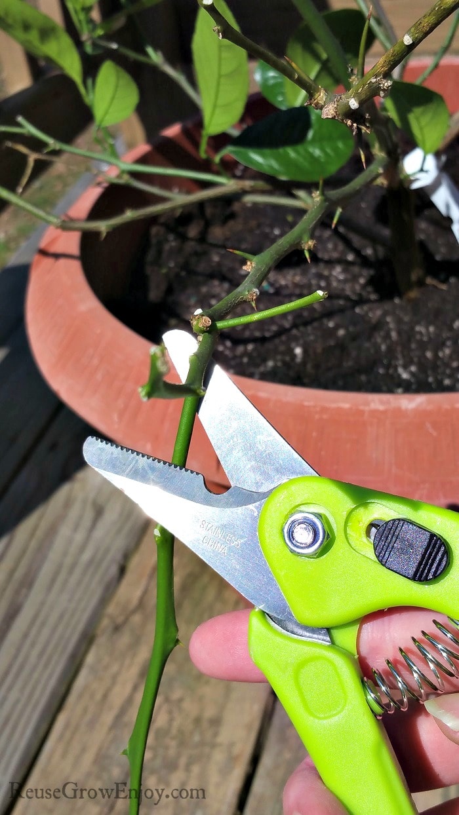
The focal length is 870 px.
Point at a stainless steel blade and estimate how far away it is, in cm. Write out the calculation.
Position in the image: (197, 518)
Opposite edges: (91, 437), (294, 618)
Span in the image = √((294 - 91)² + (618 - 437)²) = 272 px
Actual span ≈ 7.4 cm
Distance = focal length × actual span / span in the image = 870 × 7.4 / 272 = 23.7 cm
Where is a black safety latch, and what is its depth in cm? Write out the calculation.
Position in the image: (409, 549)
Opposite edges: (374, 530), (445, 568)
Span in the image = √((445 - 374)² + (568 - 530)²) = 81 px
Actual span ≈ 2.1 cm
Distance = focal length × actual span / span in the image = 870 × 2.1 / 81 = 22.6 cm
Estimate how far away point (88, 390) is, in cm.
31.2
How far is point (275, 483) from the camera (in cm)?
24.6
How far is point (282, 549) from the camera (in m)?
0.239
